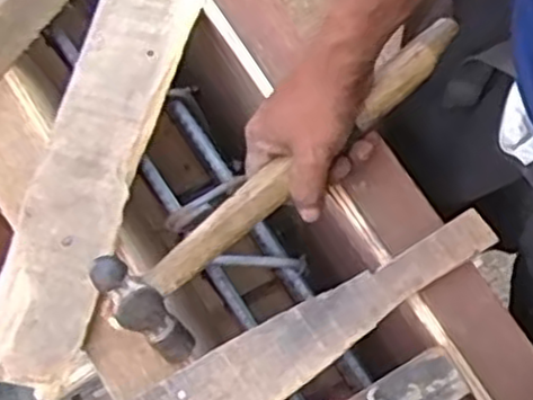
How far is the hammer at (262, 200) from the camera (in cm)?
57.6
